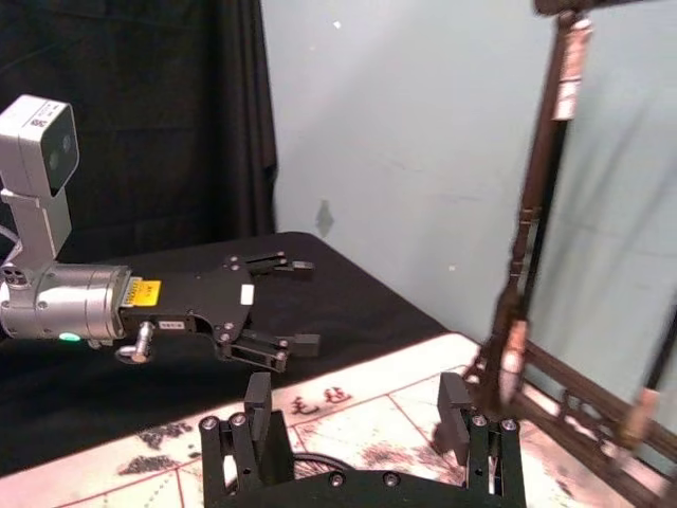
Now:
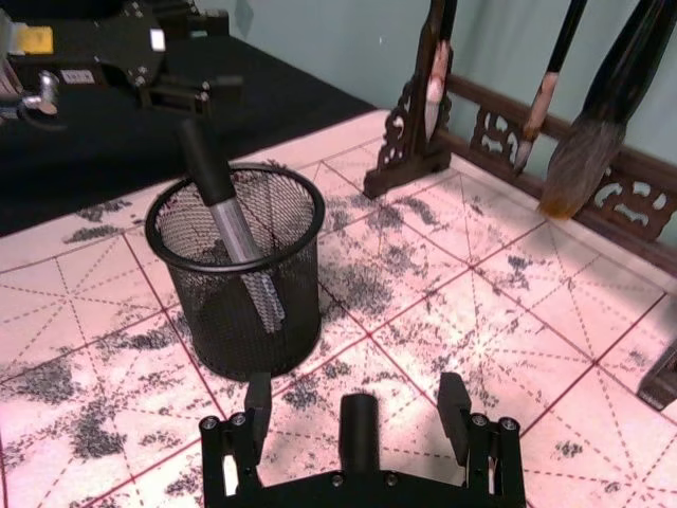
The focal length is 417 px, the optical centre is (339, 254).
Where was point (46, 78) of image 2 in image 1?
[144, 329]
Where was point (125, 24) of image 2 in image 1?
[221, 277]
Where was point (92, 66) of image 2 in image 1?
[186, 318]
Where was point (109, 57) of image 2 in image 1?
[202, 313]
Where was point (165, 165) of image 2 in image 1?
[232, 384]
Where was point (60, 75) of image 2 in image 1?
[157, 324]
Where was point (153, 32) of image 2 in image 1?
[244, 287]
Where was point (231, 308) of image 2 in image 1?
out of view
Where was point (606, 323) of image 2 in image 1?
out of view
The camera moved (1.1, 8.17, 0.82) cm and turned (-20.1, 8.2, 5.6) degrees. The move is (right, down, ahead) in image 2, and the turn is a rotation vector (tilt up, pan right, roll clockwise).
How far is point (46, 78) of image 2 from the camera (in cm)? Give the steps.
Match in image 1: (144, 329)
Lens distortion: small
With the camera's turn undone = (144, 329) rotated by (20.1, -8.2, -5.6) degrees = (69, 205)
Disparity in y = 205 − 78 = 127 px
Pixels from centre = 205 − 254 = -49 px
Depth = (focal length × move down − pixels from centre × move ahead) ÷ disparity = (417 × 8.17 − (-49) × 0.82) ÷ 127 = (3406.89 − (-40.18)) ÷ 127 = 3447.07 ÷ 127 = 27.1 cm
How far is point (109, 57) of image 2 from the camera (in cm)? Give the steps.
Match in image 1: (202, 313)
Lens distortion: small
With the camera's turn undone = (202, 313) rotated by (20.1, -8.2, -5.6) degrees = (130, 181)
Disparity in y = 181 − 57 = 124 px
Pixels from centre = 181 − 254 = -73 px
Depth = (focal length × move down − pixels from centre × move ahead) ÷ disparity = (417 × 8.17 − (-73) × 0.82) ÷ 124 = (3406.89 − (-59.86)) ÷ 124 = 3466.75 ÷ 124 = 28.0 cm
